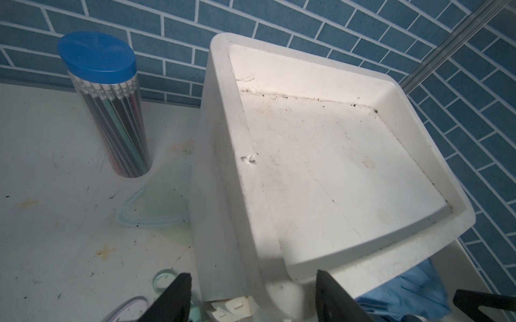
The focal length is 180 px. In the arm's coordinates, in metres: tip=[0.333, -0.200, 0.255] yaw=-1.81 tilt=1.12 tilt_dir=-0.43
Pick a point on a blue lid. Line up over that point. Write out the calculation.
Blue lid: pixel (97, 57)
Spot straight below the gripper: (252, 274)
Error right in the image: about -0.159 m
Error up in the image: about 0.194 m
Image right, in the arm's axes = (cos(yaw), sin(yaw)) = (cos(-1.81), sin(-1.81)) = (-0.237, -0.972)
Image up, in the arm's axes = (-sin(yaw), cos(yaw)) = (0.972, -0.237)
Move = error right * image right + error up * image up = -0.159 * (-0.237, -0.972) + 0.194 * (0.972, -0.237) = (0.226, 0.109) m
Goal = tip + move = (0.333, -0.200) + (0.226, 0.109) = (0.559, -0.091) m
Distance to move = sqrt(0.226^2 + 0.109^2) = 0.251 m
Lined up before the move (within 0.02 m)? 0.251 >= 0.02, so no
